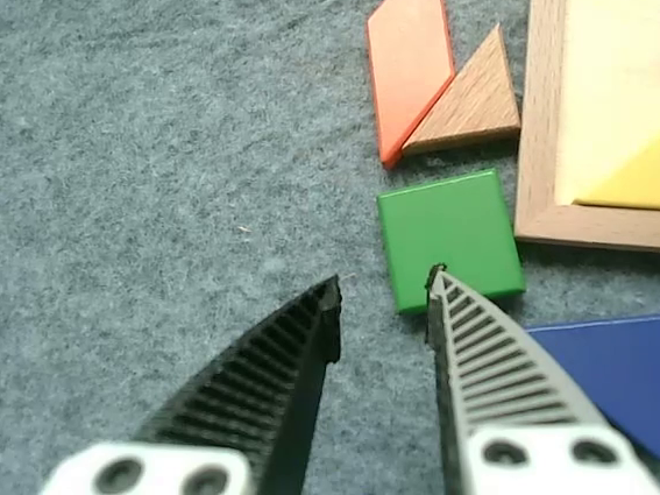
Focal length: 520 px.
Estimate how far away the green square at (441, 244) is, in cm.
14.1
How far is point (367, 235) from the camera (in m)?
0.160
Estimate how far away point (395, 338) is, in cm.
15.1
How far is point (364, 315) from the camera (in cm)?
15.5
